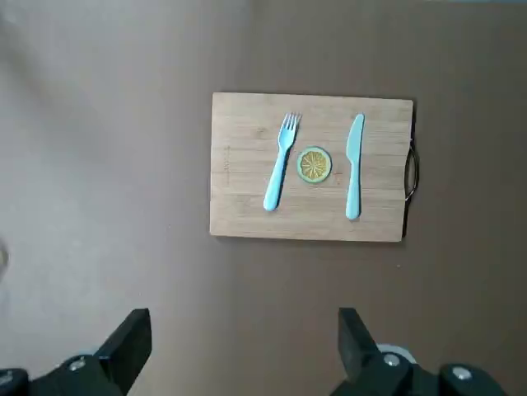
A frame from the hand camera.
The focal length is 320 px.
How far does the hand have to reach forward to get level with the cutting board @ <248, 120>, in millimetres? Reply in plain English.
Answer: In the pointing direction, the distance still to close between the jaws and the cutting board @ <248, 120> is 399 mm.
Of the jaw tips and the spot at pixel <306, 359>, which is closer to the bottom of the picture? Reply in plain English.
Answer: The spot at pixel <306, 359> is closer to the bottom edge than the jaw tips.
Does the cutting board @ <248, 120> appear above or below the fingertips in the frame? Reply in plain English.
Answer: In the frame, the cutting board @ <248, 120> is above the fingertips.
